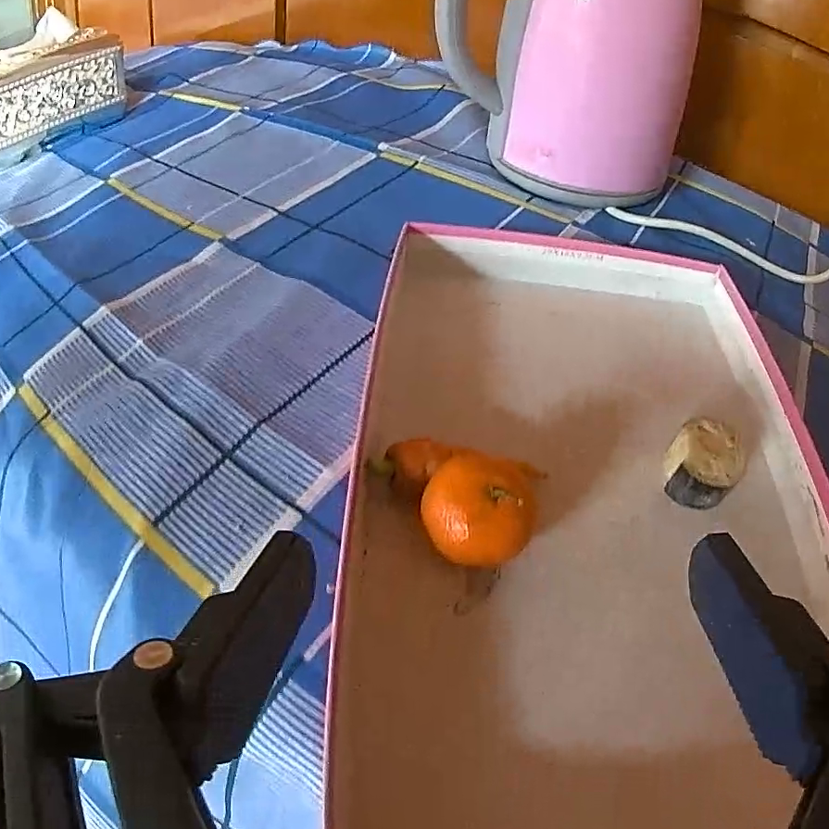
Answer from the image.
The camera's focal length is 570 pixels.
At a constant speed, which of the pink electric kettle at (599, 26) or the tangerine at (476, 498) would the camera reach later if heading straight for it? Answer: The pink electric kettle.
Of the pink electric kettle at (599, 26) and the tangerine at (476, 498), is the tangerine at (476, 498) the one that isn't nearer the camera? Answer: No.
